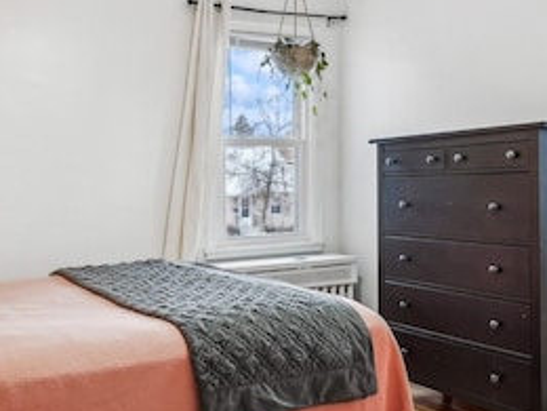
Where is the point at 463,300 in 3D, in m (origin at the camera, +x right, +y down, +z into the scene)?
(0.87, 0.43, 3.26)

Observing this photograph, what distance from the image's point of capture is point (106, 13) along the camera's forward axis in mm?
4197

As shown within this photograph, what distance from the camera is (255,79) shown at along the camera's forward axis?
4739 millimetres

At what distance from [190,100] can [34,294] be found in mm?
1796

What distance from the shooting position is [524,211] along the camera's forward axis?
293cm

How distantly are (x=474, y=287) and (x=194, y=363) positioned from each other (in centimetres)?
164

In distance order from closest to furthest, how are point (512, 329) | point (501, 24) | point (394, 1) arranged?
point (512, 329), point (501, 24), point (394, 1)

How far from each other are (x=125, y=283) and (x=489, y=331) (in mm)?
1582

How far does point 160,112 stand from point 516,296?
238cm

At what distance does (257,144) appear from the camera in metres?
4.73

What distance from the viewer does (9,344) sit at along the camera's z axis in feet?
6.39

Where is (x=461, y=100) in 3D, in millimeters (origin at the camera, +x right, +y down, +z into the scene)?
(1061, -594, 4013)

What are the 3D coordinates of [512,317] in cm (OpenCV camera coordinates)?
(101, 47, 302)

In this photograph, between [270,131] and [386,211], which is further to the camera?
[270,131]

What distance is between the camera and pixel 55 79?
161 inches

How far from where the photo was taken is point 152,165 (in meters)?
4.35

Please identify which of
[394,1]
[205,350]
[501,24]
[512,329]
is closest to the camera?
[205,350]

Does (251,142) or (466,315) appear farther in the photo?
(251,142)

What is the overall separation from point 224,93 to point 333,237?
4.17 feet

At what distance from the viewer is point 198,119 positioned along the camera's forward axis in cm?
435

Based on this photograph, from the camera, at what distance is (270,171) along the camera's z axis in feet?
15.8

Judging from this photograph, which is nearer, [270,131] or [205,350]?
[205,350]

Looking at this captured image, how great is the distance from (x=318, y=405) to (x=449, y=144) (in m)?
1.59
